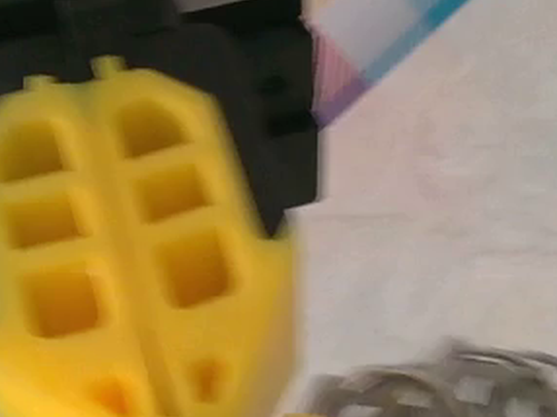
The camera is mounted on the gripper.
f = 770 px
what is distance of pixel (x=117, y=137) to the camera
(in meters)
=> About 0.11 meters from the camera.
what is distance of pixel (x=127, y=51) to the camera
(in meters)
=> About 0.12 meters from the camera.
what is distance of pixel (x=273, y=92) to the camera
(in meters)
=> About 0.16 meters from the camera.
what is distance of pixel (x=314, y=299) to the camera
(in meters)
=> About 0.64 meters from the camera.
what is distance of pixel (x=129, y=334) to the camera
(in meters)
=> About 0.10 meters from the camera.
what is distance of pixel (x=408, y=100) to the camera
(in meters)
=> About 0.72 meters from the camera.
